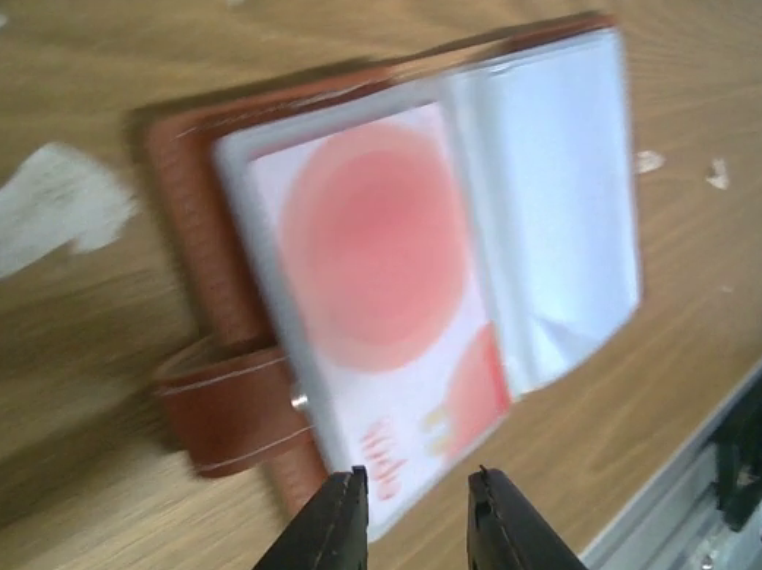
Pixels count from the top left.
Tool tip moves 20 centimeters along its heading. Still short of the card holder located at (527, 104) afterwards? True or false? False
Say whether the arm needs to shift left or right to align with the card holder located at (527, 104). Right
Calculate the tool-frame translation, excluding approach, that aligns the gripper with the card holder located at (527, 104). 3.0 centimeters to the right, 5.3 centimeters up
